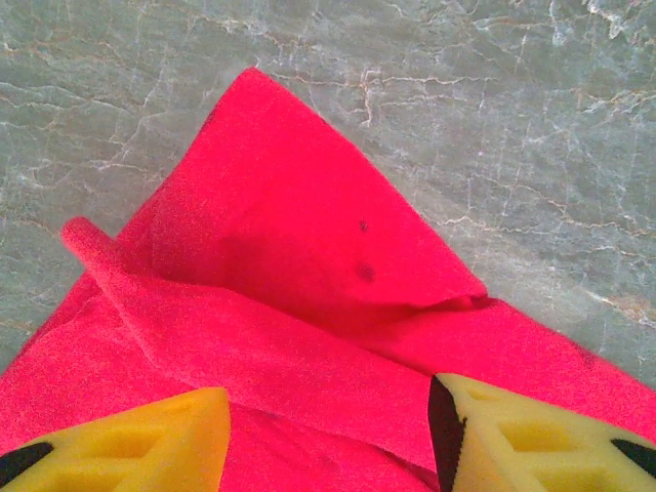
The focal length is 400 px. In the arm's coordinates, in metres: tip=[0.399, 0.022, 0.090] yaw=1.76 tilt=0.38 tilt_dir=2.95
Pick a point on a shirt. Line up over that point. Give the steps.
Shirt: at (308, 236)
Going straight down, the gripper lands at: (308, 327)
Error right in the image ≈ 0.002 m
Error up in the image ≈ 0.032 m
Image right, in the arm's axes = (cos(yaw), sin(yaw)) = (cos(1.76), sin(1.76)) = (-0.188, 0.982)
Image up, in the arm's axes = (-sin(yaw), cos(yaw)) = (-0.982, -0.188)
Move = error right · image right + error up · image up = 0.002 · (-0.188, 0.982) + 0.032 · (-0.982, -0.188) = (-0.032, -0.004) m
Target = tip + move = (0.399, 0.022) + (-0.032, -0.004) = (0.367, 0.018) m
Distance to move = √((-0.032)² + (-0.004)²) = 0.032 m
Lined up before the move (within 0.02 m)? 0.032 ≥ 0.02, so no
